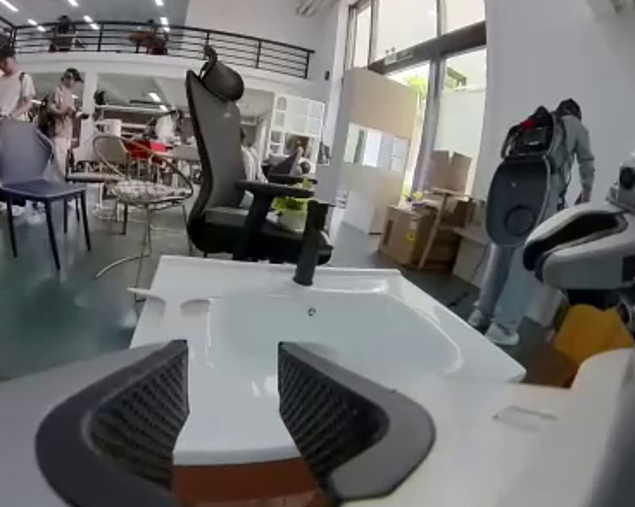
* **pixel [164, 245] z distance from camera:** 5 ft.
* **pixel [394, 225]–pixel [116, 187] distance:** 8 ft.
* **lens-to-pixel [116, 187] distance:** 3 ft.
